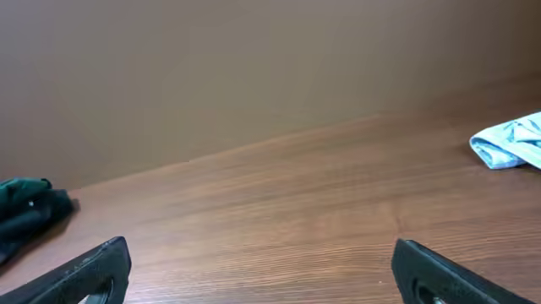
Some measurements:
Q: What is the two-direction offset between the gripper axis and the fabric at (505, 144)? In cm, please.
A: It's 28.8 cm right and 5.9 cm down.
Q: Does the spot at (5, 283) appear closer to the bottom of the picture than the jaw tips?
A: Yes.
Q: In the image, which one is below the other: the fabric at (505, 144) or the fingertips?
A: The fingertips appear below the fabric at (505, 144) in the image.
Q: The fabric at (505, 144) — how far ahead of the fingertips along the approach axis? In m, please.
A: Looks like 0.235 m.
